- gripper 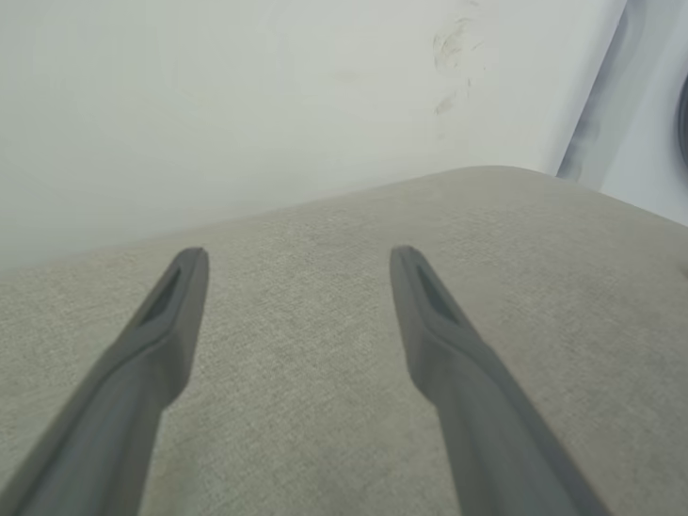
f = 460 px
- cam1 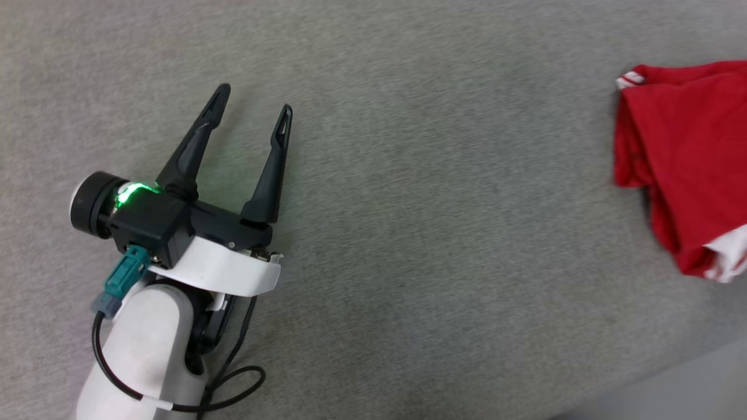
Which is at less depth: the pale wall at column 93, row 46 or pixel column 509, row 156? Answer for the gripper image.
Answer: The pale wall at column 93, row 46.
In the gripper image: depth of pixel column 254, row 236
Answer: 31.3 centimetres.
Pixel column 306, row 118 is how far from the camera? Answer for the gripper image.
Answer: 55.7 centimetres.
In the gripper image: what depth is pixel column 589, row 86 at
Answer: 97.8 centimetres.
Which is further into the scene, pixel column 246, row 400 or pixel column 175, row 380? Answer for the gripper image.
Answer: Pixel column 246, row 400.
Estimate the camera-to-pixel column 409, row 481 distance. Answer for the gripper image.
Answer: 16.8 centimetres.
